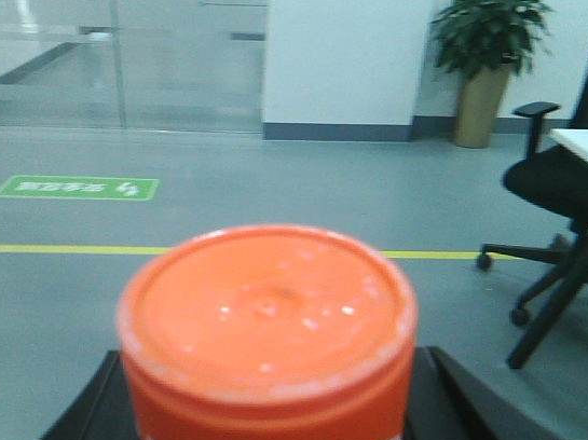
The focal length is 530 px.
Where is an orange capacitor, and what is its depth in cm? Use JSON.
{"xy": [267, 355], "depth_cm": 7.4}
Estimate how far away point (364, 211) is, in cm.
254.9
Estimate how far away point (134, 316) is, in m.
0.08
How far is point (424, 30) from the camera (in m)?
3.17
